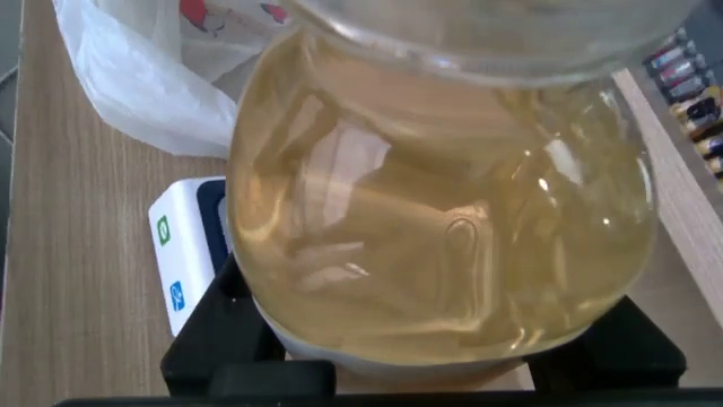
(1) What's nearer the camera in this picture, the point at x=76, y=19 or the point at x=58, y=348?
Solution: the point at x=58, y=348
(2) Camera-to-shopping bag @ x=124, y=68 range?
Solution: The shopping bag @ x=124, y=68 sits about 22.8 cm away.
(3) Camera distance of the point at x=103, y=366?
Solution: Somewhere near 22.2 cm.
